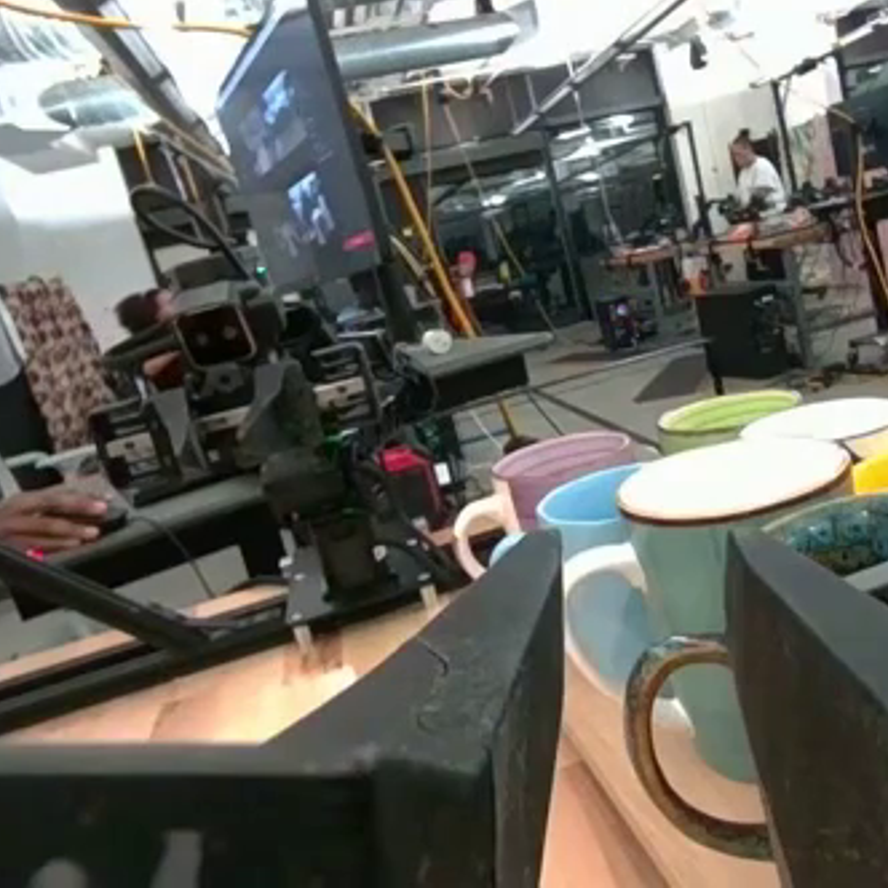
gripper tip distance to the ribbed lavender mug at column 573, row 456 = 0.426 m.
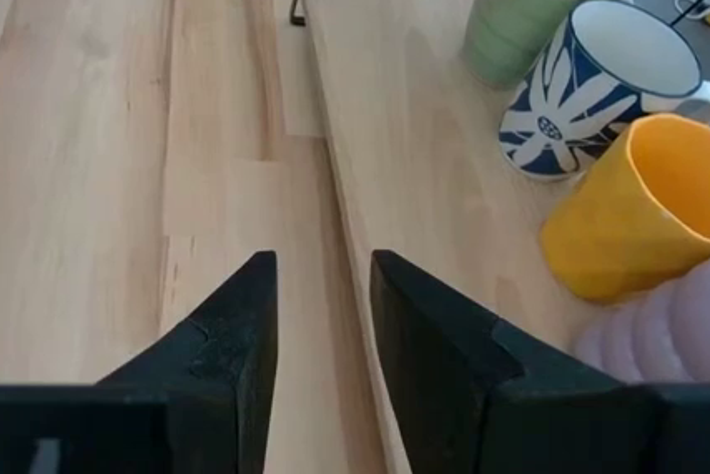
gripper tip distance to the orange ceramic mug at column 642, row 215 = 0.252 m.
